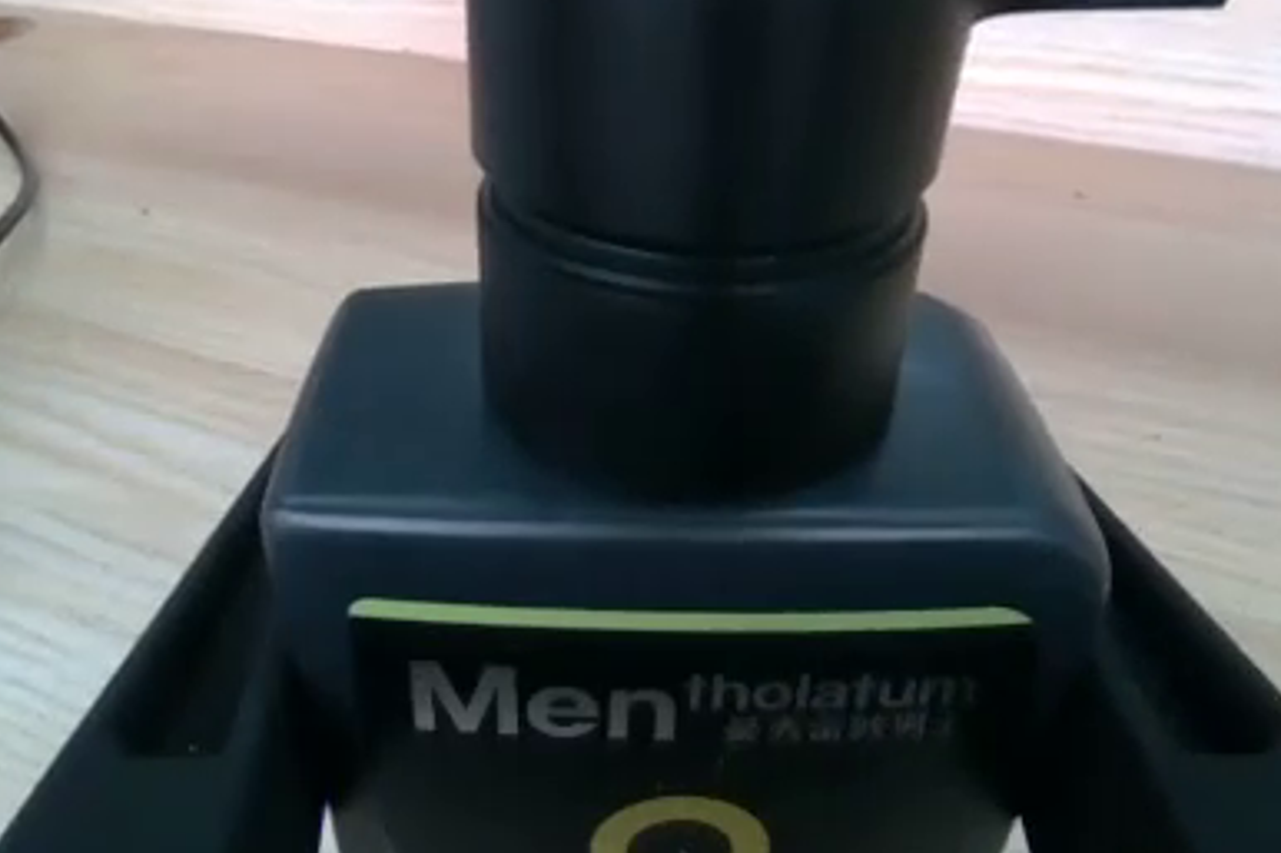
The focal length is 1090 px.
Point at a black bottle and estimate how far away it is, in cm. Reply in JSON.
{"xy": [691, 559], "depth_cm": 8.0}
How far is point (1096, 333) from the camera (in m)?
0.282
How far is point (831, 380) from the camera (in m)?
0.080
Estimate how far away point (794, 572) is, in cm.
8.0
